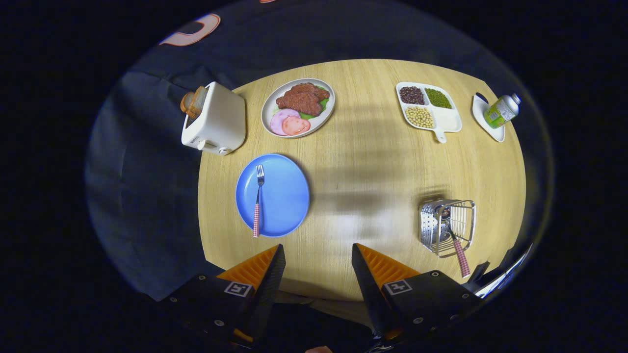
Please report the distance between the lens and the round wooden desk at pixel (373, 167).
The round wooden desk at pixel (373, 167) sits about 31.1 centimeters away.
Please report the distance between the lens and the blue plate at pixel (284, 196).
The blue plate at pixel (284, 196) sits about 35.8 centimeters away.
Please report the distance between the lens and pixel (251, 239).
Pixel (251, 239) sits about 39.1 centimeters away.
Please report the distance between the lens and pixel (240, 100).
Pixel (240, 100) sits about 40.8 centimeters away.
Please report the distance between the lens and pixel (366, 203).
Pixel (366, 203) sits about 31.0 centimeters away.
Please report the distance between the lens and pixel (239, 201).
Pixel (239, 201) sits about 38.0 centimeters away.
